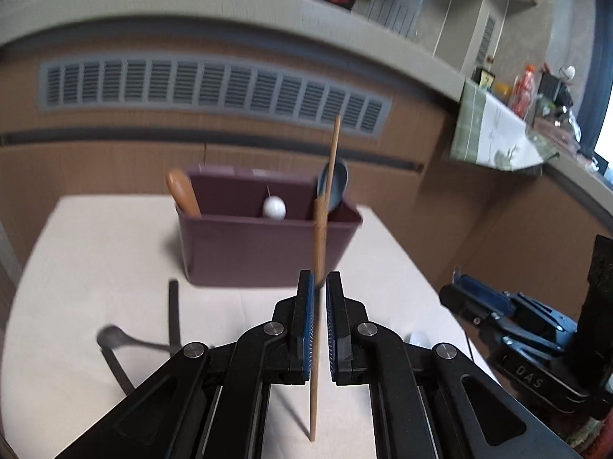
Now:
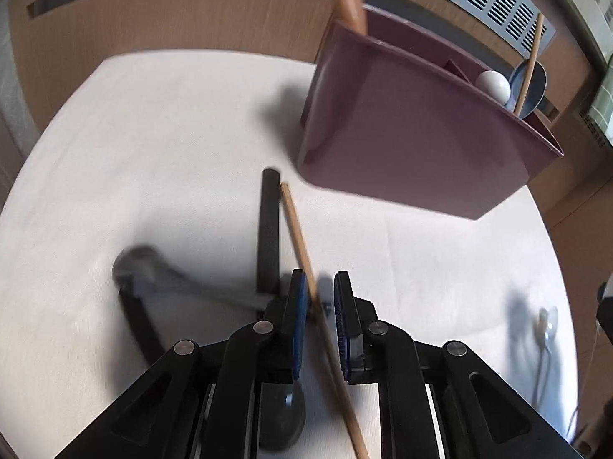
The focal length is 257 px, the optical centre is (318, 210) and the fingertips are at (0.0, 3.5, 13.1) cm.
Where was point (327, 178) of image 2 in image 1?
[202, 281]
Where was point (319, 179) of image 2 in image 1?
[198, 282]
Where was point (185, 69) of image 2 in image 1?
[115, 213]
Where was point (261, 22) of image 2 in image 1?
[159, 173]
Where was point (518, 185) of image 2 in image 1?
[338, 255]
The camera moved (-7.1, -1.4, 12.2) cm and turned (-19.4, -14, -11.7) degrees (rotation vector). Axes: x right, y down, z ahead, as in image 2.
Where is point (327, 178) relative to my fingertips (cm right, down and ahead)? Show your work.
Same point in image 1: (202, 281)
Lens distortion: too large to triangulate
Estimated depth ≈ 16.2 cm
Right of the camera = (x - centre x) * depth / focal length = (327 - 318) * 16.2 / 257 = 0.6 cm
Down from the camera = (y - centre y) * depth / focal length = (178 - 210) * 16.2 / 257 = -2.0 cm
Offset = (right, down, depth) - fingertips = (0.6, -2.0, 16.2) - (0.0, 3.5, 13.1) = (0.6, -5.5, 3.1) cm
Would closing now pinch that exact spot? no
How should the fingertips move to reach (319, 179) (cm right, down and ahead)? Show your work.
Same point in image 1: (198, 282)
Lens distortion: too large to triangulate
Estimated depth ≈ 16.4 cm
Right of the camera = (x - centre x) * depth / focal length = (319 - 318) * 16.4 / 257 = 0.1 cm
Down from the camera = (y - centre y) * depth / focal length = (179 - 210) * 16.4 / 257 = -2.0 cm
Offset = (right, down, depth) - fingertips = (0.1, -2.0, 16.4) - (0.0, 3.5, 13.1) = (0.1, -5.5, 3.3) cm
Would closing now pinch that exact spot? no
